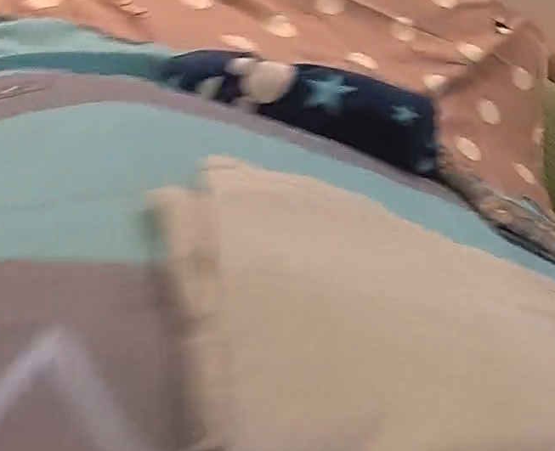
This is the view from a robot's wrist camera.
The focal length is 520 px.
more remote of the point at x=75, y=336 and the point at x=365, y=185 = The point at x=365, y=185.
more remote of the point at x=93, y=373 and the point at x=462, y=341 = The point at x=462, y=341.
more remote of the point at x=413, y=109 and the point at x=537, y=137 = The point at x=537, y=137.
